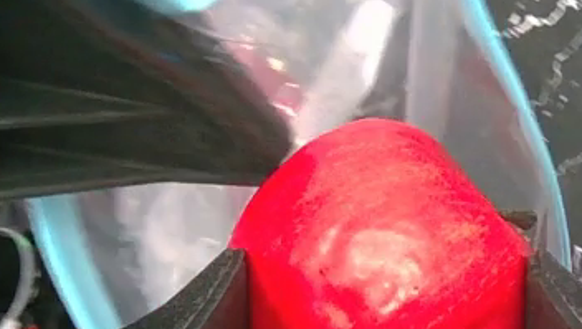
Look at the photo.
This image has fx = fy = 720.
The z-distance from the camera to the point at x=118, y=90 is 16.1 cm.
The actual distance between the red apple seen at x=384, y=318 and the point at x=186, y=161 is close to 7.3 cm.
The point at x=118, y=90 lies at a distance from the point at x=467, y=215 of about 7.9 cm.
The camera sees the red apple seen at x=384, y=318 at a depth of 12.5 cm.
